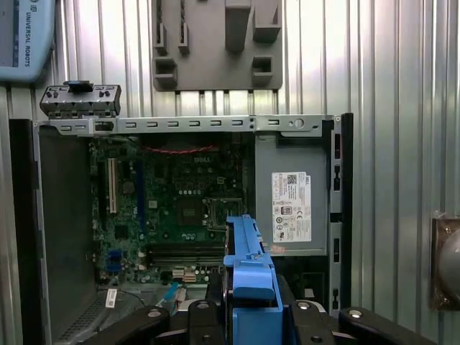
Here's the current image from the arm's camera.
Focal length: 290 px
viewer distance to the square chip @ (189, 208)	45.5 cm
the square chip @ (189, 208) width across	4.0 cm
